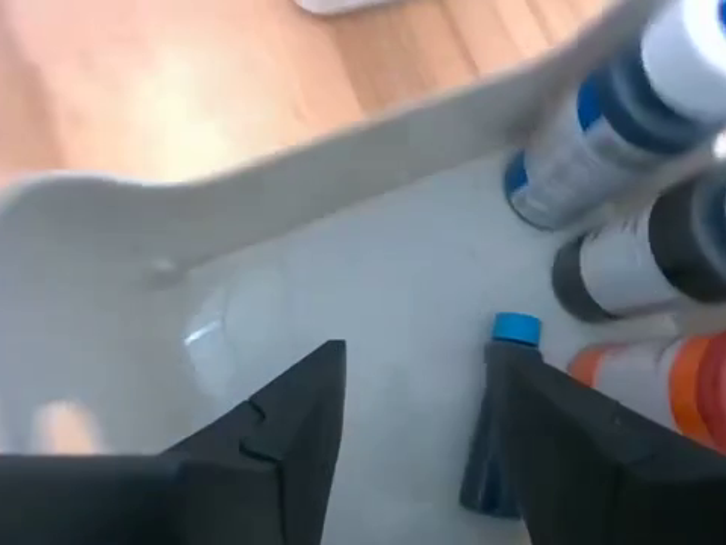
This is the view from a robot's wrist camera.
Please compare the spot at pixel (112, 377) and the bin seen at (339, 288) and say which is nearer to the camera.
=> spot at pixel (112, 377)
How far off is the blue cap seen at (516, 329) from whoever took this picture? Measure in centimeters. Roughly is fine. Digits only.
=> 16
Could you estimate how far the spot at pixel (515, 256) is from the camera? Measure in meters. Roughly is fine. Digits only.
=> 0.18
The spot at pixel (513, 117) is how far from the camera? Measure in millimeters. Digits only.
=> 165
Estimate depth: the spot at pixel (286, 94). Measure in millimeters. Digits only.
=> 192
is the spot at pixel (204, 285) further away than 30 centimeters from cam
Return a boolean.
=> False
